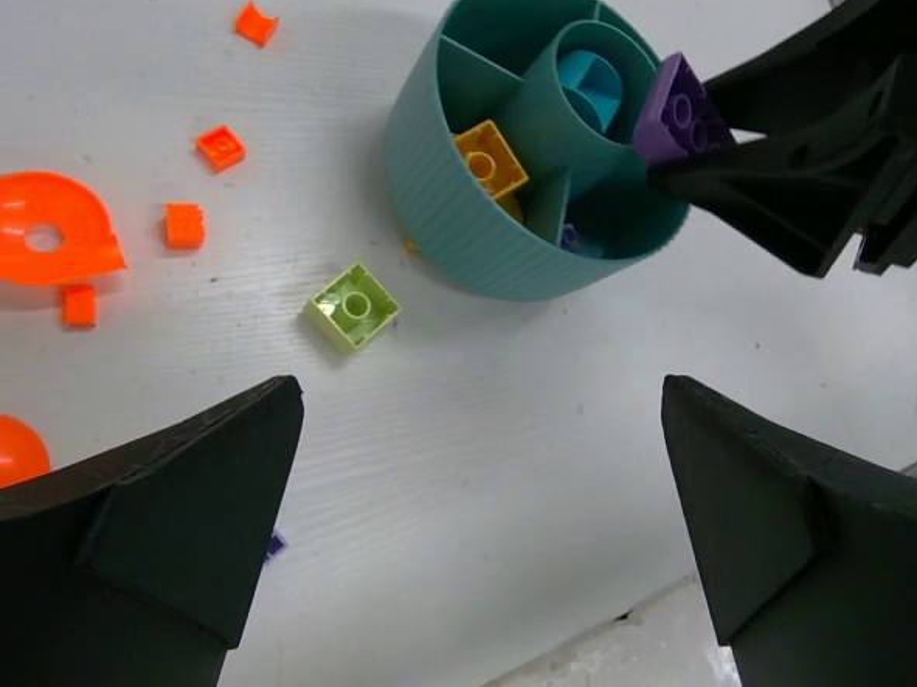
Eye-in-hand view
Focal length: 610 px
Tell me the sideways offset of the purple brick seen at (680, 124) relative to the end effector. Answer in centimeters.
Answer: 7.7 cm to the right
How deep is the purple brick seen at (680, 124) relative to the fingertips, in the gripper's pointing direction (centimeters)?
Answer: 12.9 cm
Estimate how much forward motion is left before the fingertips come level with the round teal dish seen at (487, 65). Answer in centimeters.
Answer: 17.8 cm
